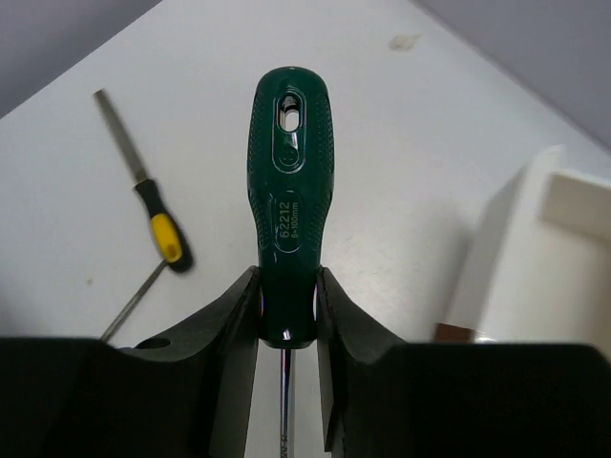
Query: What's the camera depth reading for point (145,72), in centimetres? Digits only.
Result: 45.3
Query: need distance point (263,315) to point (294,19)
Answer in centimetres. Digits only.
Result: 43.6
Query: What's the camera's distance to point (294,19), in centimetres? Digits only.
Result: 45.5
Query: Point (263,315): how much farther than point (366,337), in centimetres? Digits only.
Result: 5.2
